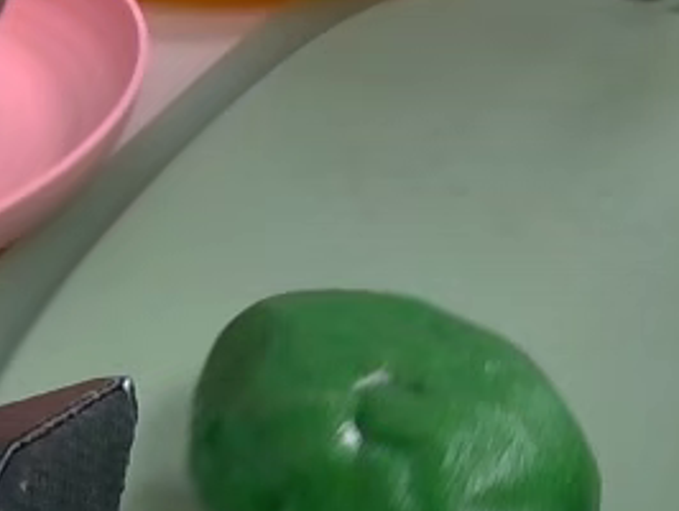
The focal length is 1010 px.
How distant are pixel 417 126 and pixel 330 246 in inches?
2.34

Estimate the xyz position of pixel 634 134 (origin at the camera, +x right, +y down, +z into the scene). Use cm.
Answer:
(8.2, -3.4, 28.1)

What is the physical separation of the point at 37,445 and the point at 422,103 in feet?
0.731

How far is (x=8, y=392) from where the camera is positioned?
199mm

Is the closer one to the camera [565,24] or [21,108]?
[21,108]

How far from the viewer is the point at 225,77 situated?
300 mm

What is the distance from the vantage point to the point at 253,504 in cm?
13.8

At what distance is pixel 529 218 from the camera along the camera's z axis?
24.9 cm

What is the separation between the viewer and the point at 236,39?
321mm

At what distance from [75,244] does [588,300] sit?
0.119 metres

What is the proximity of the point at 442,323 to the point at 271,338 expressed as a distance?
2.5cm

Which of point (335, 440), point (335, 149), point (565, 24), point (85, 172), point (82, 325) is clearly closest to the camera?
point (335, 440)

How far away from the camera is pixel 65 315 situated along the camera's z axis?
218 millimetres

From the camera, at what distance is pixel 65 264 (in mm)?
232

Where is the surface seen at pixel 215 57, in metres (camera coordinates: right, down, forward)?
(-0.037, -0.059, 0.312)

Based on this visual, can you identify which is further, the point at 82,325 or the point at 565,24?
the point at 565,24

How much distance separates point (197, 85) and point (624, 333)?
0.146 meters

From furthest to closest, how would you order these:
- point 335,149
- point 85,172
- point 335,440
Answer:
point 335,149 > point 85,172 > point 335,440

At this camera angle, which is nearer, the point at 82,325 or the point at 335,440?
the point at 335,440

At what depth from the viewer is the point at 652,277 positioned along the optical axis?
9.13 inches

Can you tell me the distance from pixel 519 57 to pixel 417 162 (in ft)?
0.224

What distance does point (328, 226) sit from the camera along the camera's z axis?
0.245m

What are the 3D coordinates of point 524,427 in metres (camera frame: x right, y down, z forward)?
(0.025, 0.023, 0.132)
